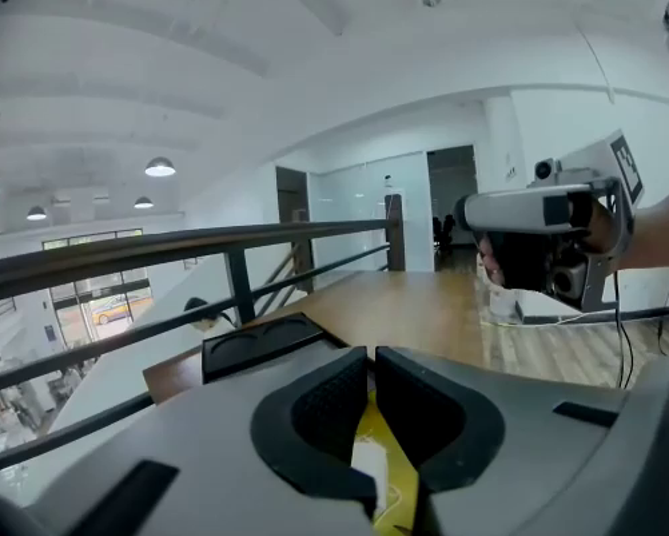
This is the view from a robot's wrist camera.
(1) At what distance from the camera does the black tray appear? Use meters. Answer missing if you can't see it.
Solution: 0.33 m.
(2) how far away is the surface at [508, 185] from the camera in this shot
Use meters.
Solution: 1.97 m.
